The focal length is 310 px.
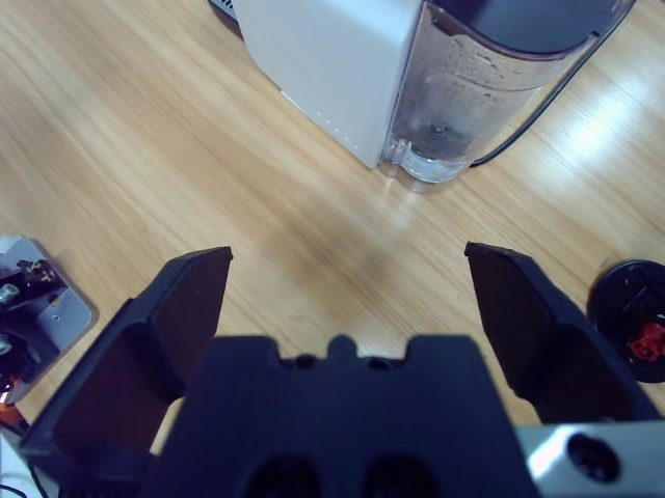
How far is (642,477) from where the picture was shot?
0.041m

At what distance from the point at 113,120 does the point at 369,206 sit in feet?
0.880

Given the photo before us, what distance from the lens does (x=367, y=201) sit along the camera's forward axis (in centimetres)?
29.4

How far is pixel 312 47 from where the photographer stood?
214mm

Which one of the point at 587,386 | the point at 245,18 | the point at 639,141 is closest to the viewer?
the point at 587,386

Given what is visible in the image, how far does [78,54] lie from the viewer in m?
0.317

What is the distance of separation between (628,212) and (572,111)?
116 millimetres

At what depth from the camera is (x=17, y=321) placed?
0.241m

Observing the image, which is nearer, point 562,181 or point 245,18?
point 245,18

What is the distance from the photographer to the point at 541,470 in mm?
42

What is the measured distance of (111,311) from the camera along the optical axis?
272mm

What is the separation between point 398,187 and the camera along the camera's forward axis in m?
0.297

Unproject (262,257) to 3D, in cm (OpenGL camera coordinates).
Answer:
(-7.2, 0.6, -28.3)

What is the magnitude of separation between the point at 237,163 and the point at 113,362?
26.6 centimetres

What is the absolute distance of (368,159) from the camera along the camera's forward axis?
0.285m

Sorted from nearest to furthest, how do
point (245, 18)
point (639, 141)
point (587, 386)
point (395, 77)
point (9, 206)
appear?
point (587, 386) < point (395, 77) < point (245, 18) < point (9, 206) < point (639, 141)

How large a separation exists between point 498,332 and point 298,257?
0.681ft

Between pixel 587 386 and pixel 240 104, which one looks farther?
pixel 240 104

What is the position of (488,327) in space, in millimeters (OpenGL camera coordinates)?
(50, -21, -104)

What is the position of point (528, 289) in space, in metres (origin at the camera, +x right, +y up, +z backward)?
(0.051, -0.007, -0.083)

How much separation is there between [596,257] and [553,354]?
28.5 centimetres

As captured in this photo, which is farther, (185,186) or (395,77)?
(185,186)

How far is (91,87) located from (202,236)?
0.203 meters
